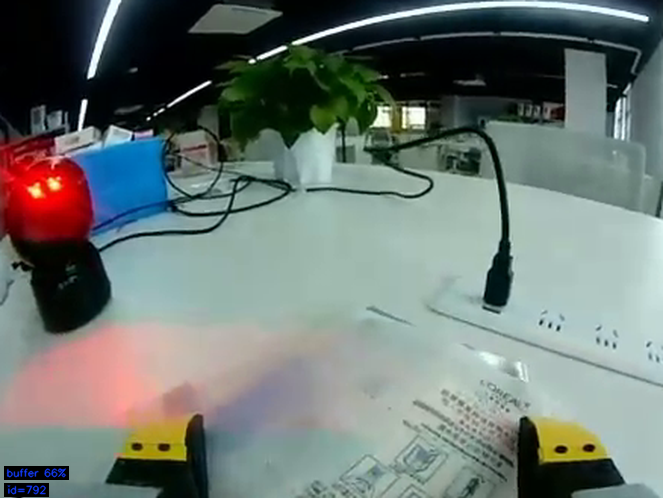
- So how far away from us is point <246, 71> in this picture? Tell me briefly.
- Somewhere near 551 mm.
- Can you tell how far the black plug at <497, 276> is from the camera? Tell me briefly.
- It's roughly 188 mm from the lens.
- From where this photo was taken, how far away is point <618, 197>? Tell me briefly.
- Somewhere near 519 mm.
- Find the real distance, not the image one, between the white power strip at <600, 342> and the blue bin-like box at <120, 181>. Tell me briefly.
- It's about 669 mm.
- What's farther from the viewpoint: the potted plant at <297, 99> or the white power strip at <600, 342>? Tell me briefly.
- My answer is the potted plant.
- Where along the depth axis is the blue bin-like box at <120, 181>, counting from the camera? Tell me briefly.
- Estimated at 478 mm.
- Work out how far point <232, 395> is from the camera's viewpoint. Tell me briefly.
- Maybe 136 mm.
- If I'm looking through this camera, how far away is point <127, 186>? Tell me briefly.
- Approximately 492 mm.
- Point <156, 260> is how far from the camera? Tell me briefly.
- It's about 325 mm away.
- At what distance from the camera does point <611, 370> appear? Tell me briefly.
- Around 119 mm.
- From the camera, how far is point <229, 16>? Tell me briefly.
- About 2999 mm.
